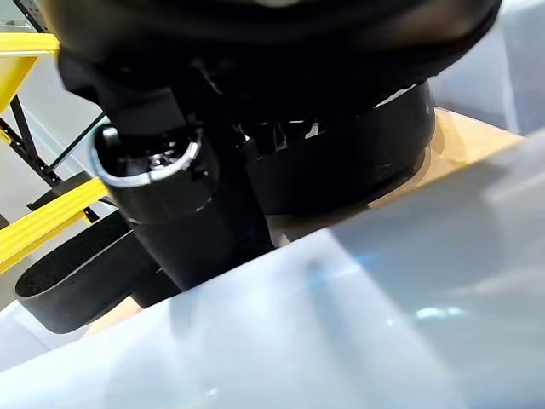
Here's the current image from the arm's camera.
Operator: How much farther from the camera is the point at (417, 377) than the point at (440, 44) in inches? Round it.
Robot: 1
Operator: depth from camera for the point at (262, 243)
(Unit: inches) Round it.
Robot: 4
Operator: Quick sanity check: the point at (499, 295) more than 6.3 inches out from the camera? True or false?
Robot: false
